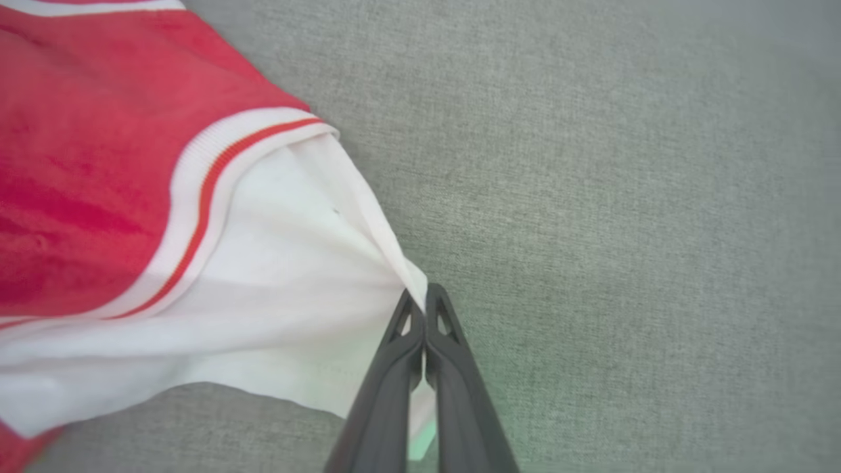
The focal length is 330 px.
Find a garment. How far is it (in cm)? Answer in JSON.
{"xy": [205, 265], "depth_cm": 11.1}
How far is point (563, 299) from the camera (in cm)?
14.4
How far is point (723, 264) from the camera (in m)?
0.166
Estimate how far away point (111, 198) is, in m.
0.104
